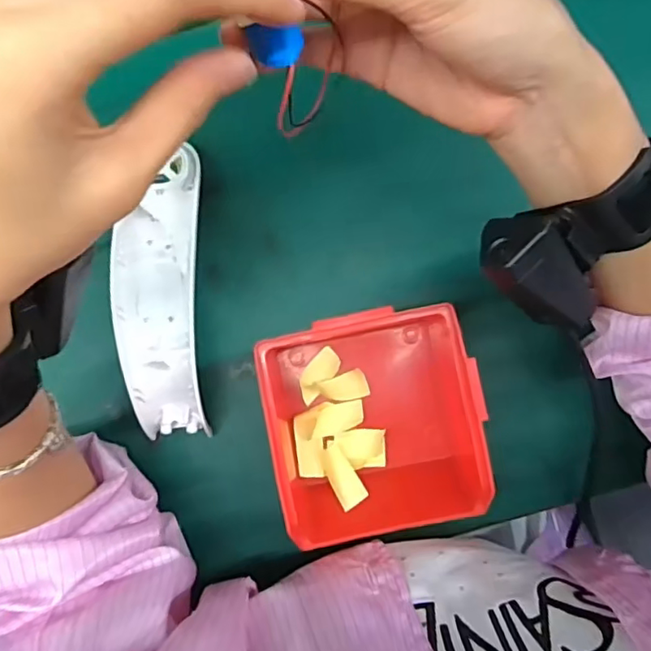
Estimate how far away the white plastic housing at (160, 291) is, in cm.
36.7
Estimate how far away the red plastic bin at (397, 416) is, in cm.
35.8
